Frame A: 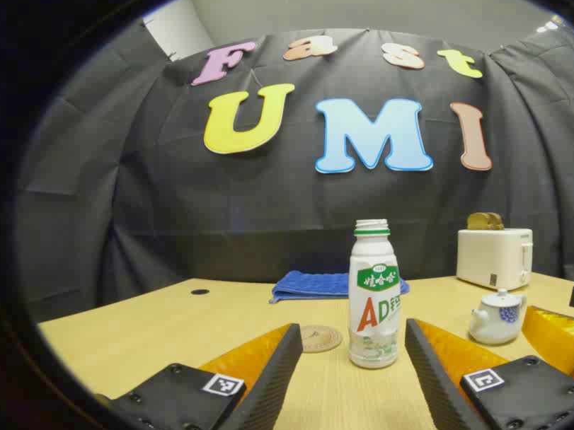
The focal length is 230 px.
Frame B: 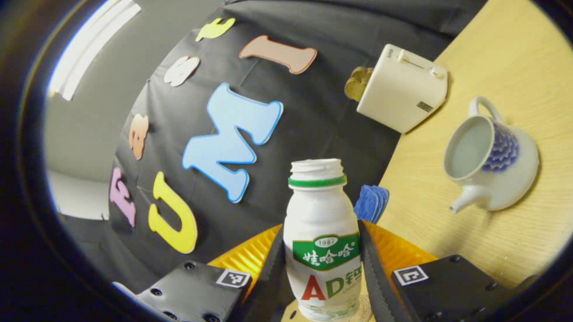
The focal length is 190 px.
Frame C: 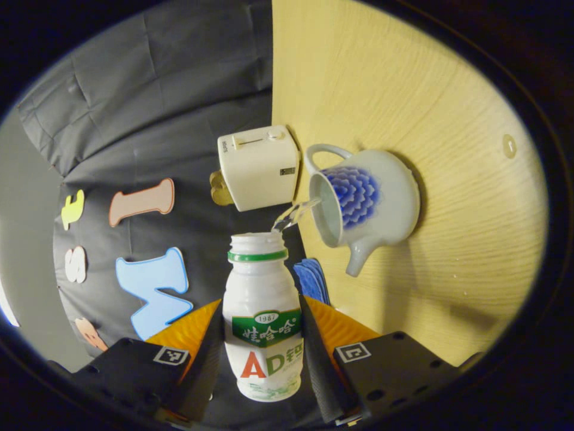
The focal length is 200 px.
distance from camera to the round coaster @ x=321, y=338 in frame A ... 0.323m.
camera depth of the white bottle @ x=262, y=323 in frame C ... 0.093m.
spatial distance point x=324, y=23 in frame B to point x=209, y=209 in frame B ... 0.895m.
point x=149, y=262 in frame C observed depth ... 0.477m.
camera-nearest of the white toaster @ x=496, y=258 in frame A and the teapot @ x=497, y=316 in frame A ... The teapot.
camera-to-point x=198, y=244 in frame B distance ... 0.616m.
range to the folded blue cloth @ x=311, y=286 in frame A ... 0.553m.
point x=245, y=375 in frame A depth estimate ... 0.079m.
